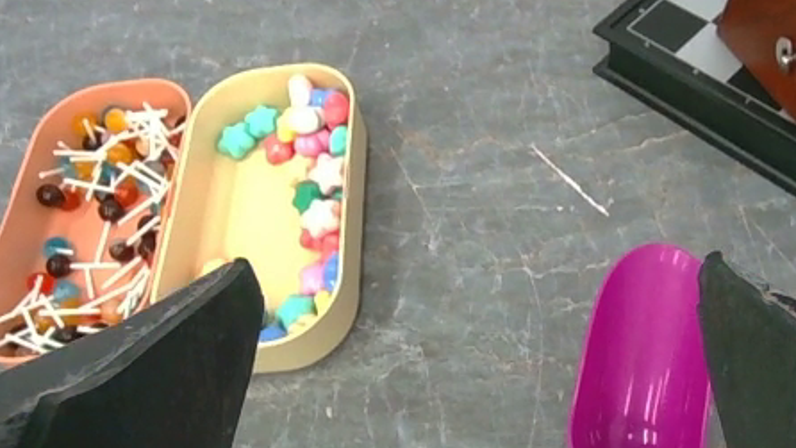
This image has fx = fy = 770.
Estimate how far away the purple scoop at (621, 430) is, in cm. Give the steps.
Physical size ≈ 5.9 cm
Opposite edges: (570, 430), (705, 430)
Size in the image = 705 - 570 = 135 px
Distance = focal length · physical size / size in the image = 770 · 5.9 / 135 = 33.7 cm
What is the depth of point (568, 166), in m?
0.466
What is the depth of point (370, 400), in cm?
39.6
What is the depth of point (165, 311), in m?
0.114
